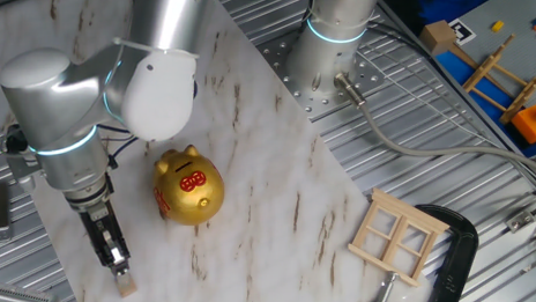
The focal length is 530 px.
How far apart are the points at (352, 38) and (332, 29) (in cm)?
5.5
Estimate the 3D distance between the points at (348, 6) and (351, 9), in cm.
1.2
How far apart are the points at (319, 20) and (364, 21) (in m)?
0.087
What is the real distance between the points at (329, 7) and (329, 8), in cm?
0.3
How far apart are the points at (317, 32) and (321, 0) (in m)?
0.078
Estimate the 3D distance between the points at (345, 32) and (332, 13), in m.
0.058
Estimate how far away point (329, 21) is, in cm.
103.9
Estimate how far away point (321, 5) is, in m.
1.027
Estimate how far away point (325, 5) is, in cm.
101.9
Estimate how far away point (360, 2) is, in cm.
98.5
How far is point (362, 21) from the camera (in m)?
1.038
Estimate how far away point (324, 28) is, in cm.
106.2
